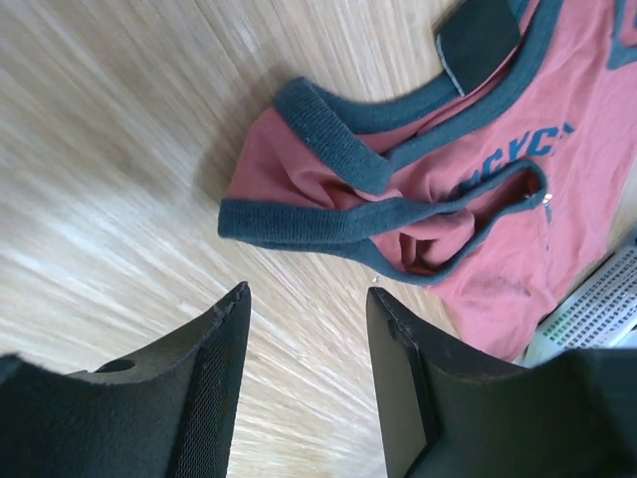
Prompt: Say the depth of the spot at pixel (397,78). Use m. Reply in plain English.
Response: That's 0.195 metres.

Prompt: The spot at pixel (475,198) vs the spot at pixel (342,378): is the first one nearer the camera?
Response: Yep.

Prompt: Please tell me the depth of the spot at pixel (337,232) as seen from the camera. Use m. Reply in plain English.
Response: About 0.166 metres.

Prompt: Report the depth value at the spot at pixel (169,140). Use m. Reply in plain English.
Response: I'd say 0.147 metres.

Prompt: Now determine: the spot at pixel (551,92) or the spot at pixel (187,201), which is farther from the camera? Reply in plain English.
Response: I'd go with the spot at pixel (551,92).

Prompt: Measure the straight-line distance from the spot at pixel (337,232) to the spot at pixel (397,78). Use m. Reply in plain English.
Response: It's about 0.089 metres.

